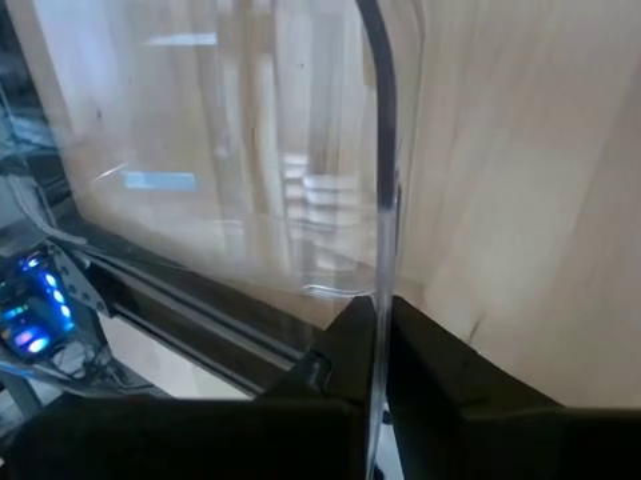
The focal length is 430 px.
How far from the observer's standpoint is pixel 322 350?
0.075 m

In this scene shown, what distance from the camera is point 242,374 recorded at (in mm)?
290

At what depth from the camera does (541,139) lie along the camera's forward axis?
14.4cm

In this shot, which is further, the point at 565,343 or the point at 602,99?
the point at 565,343

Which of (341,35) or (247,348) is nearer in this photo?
(341,35)

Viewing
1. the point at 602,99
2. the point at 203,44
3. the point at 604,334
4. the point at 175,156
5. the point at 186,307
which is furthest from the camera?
the point at 186,307

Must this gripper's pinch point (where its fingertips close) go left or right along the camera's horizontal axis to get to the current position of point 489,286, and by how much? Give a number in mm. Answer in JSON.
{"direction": "right", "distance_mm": 60}

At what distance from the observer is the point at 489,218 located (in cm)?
16.6

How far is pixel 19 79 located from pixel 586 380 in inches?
14.50

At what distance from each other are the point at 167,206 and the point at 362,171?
142 mm

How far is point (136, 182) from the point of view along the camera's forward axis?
0.277m

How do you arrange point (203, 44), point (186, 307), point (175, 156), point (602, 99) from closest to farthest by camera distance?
point (602, 99)
point (203, 44)
point (175, 156)
point (186, 307)

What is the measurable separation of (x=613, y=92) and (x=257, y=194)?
157mm

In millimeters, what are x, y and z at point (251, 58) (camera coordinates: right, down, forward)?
(-30, -79, 189)

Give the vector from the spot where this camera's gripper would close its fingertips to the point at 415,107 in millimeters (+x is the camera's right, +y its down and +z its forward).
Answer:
(24, -70, 51)

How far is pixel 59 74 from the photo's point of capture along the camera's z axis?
0.883 ft

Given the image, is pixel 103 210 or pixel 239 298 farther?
pixel 103 210

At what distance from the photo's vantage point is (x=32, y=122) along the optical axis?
0.986ft

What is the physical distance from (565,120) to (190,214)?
0.665ft

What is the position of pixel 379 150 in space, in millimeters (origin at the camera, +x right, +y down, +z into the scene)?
(24, -37, 177)

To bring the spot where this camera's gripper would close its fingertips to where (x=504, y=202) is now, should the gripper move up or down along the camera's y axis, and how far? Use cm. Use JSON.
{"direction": "up", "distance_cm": 3.5}

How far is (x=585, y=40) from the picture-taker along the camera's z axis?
0.412 feet

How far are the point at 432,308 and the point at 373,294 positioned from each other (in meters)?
0.029

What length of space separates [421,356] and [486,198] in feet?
0.356

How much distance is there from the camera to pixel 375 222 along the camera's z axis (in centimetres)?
19.3

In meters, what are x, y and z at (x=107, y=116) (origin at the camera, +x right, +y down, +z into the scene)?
(-0.129, -0.075, 0.263)

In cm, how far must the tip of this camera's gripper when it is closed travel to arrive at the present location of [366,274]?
10.1
